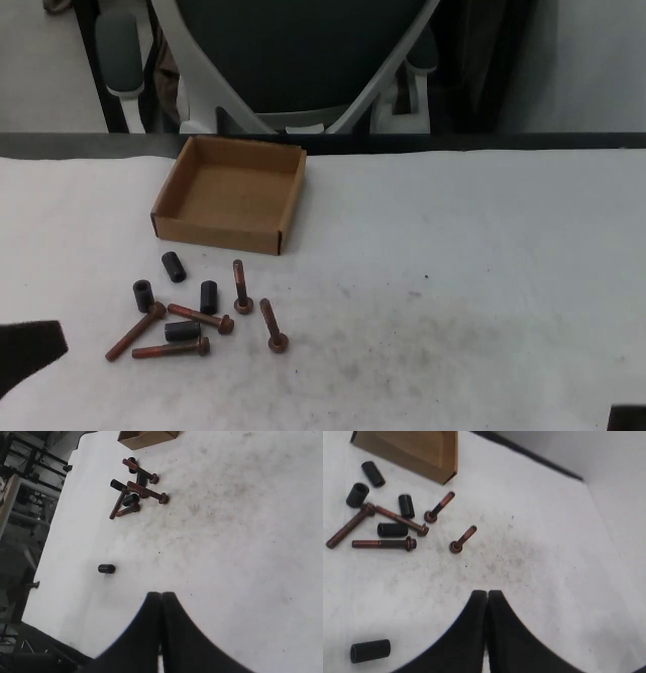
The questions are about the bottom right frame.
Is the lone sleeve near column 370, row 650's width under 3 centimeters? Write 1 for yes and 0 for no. 1
